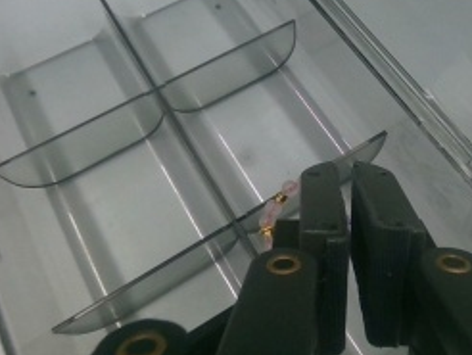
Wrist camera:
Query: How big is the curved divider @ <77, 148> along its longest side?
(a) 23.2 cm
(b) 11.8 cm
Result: (b) 11.8 cm
